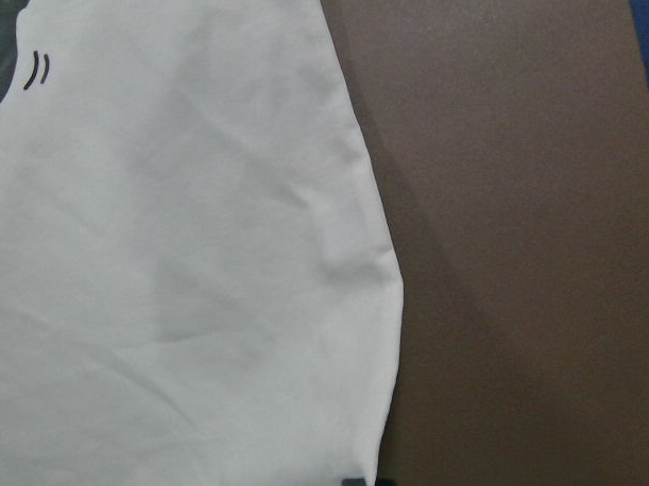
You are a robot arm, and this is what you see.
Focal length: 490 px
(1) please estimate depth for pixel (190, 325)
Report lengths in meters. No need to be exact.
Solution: Its depth is about 0.24 m.
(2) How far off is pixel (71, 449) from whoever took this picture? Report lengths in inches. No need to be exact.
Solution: The depth is 10 in.
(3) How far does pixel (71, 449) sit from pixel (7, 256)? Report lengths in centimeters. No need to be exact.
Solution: I get 10 cm.
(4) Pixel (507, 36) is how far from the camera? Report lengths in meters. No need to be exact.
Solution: Roughly 0.22 m.
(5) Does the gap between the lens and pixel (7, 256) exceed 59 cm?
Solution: no
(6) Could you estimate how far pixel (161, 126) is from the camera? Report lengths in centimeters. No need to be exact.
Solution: I'd estimate 25 cm.
